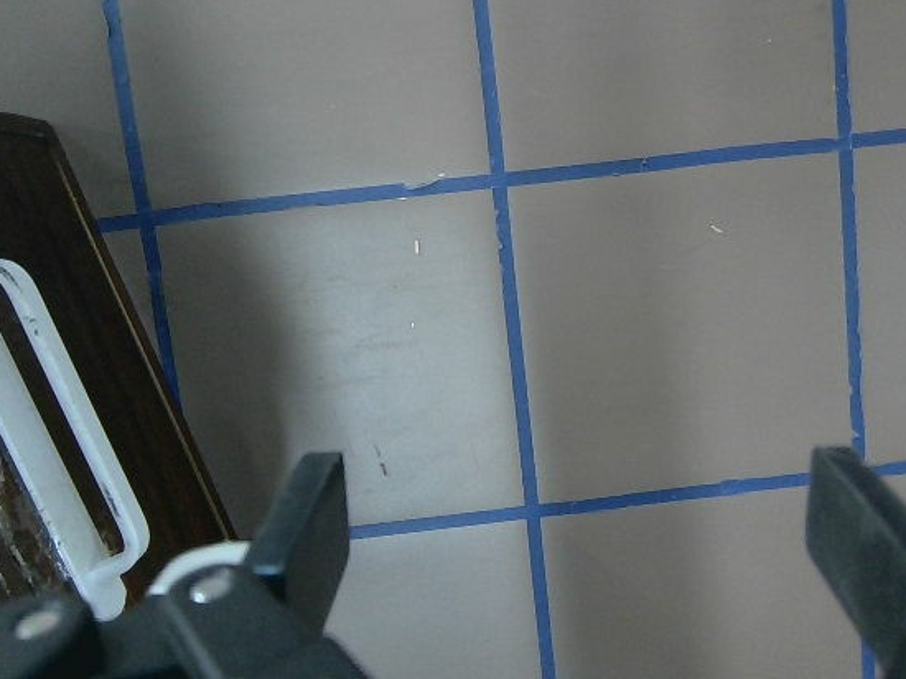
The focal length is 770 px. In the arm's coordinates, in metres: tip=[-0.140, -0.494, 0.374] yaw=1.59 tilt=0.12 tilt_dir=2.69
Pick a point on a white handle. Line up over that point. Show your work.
White handle: at (96, 571)
Spot straight below the gripper: (521, 283)
Gap right in the image ≈ -0.214 m
Gap up in the image ≈ -0.123 m
Image right, in the arm's axes = (cos(yaw), sin(yaw)) = (cos(1.59), sin(1.59)) = (-0.019, 1.000)
Image up, in the arm's axes = (-sin(yaw), cos(yaw)) = (-1.000, -0.019)
Move = gap right × image right + gap up × image up = -0.214 × (-0.019, 1.000) + (-0.123) × (-1.000, -0.019) = (0.127, -0.212) m
Goal = tip + move = (-0.140, -0.494) + (0.127, -0.212) = (-0.013, -0.706) m
Length of the move = √(0.127² + (-0.212)²) = 0.247 m
Already lined up (within 0.02 m)? 0.247 ≥ 0.02, so no
